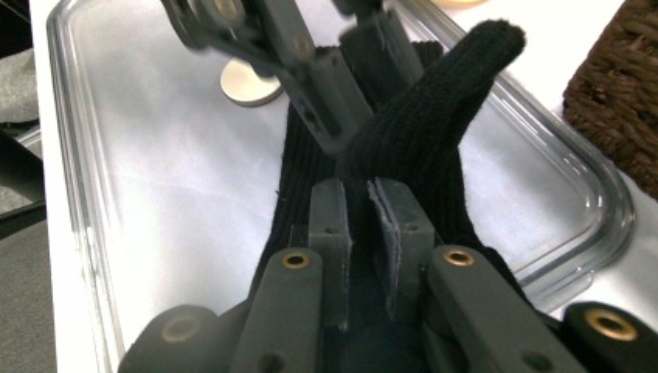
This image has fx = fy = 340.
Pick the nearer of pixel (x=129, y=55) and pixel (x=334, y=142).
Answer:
Pixel (x=334, y=142) is nearer the lens.
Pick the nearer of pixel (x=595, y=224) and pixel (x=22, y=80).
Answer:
Pixel (x=595, y=224) is nearer the lens.
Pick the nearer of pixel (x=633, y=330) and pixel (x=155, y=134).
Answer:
Pixel (x=633, y=330) is nearer the lens.
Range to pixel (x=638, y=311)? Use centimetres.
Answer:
Maybe 10.9 cm.
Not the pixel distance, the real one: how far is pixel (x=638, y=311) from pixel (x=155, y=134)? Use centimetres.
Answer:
It's about 20.8 cm.
